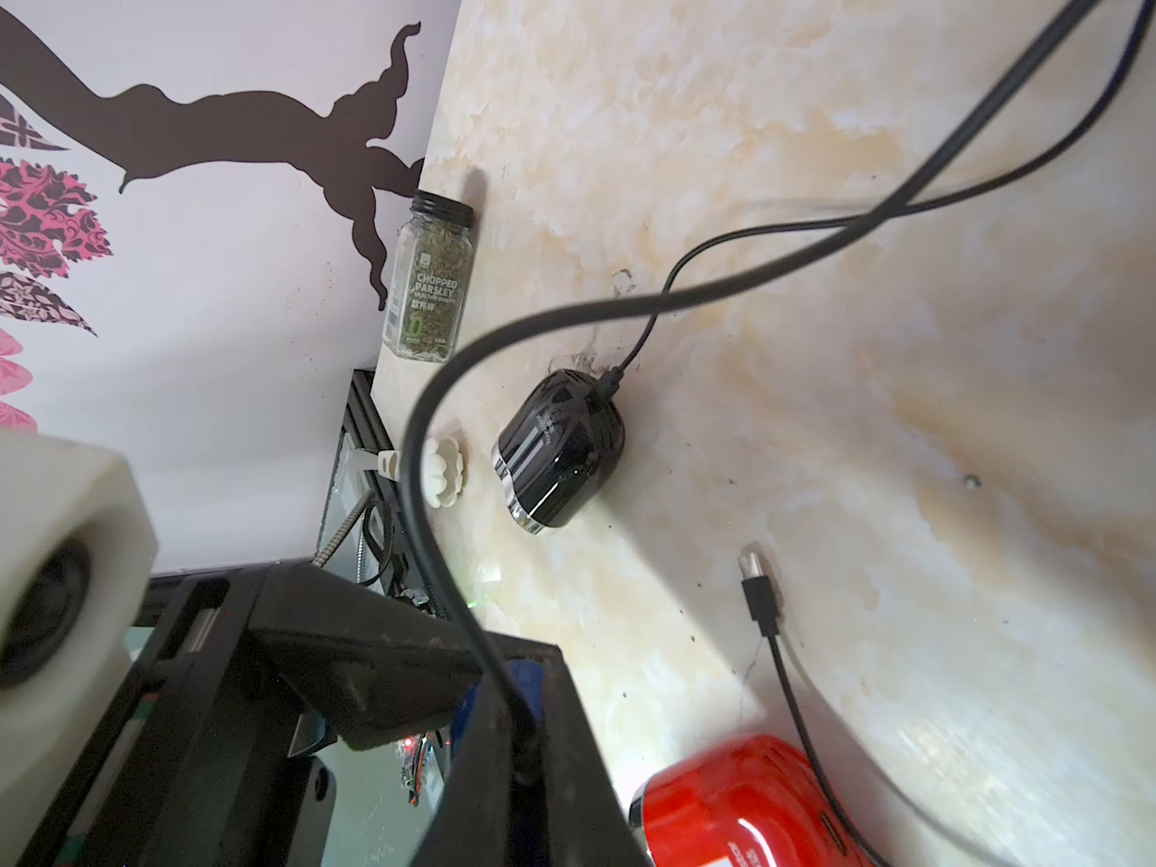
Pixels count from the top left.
A straight line from the red shaver seen at [739, 803] to the jar seen at [428, 285] would be 11.8 inches long.
The jar measures 2.1 inches across.
The jar sits 13.2 inches from the camera.
